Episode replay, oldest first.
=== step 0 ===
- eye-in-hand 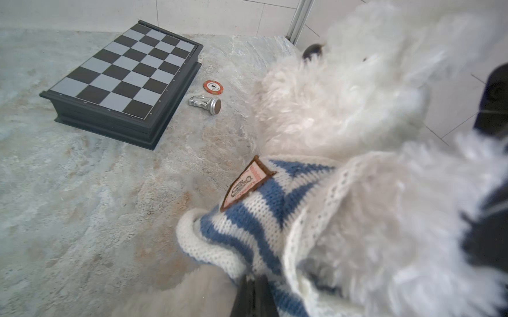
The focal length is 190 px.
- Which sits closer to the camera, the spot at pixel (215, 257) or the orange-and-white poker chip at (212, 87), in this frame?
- The spot at pixel (215, 257)
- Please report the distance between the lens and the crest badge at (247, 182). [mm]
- 104 mm
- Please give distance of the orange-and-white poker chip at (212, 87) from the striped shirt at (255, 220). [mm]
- 364 mm
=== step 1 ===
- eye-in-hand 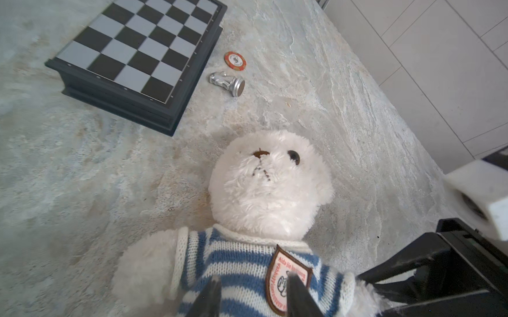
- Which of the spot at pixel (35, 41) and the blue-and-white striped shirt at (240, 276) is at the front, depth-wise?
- The blue-and-white striped shirt at (240, 276)
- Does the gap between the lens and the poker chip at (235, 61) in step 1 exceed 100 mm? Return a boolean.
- True
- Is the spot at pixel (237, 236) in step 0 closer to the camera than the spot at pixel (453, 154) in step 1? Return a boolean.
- True
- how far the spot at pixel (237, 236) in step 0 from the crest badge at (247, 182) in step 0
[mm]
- 27 mm
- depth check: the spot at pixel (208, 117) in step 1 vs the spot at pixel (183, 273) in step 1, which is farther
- The spot at pixel (208, 117) in step 1
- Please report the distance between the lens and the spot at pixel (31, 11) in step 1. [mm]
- 259 mm
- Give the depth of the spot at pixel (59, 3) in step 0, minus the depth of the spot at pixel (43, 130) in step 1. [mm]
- 166 mm
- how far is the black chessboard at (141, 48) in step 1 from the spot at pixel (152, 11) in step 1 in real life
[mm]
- 72 mm
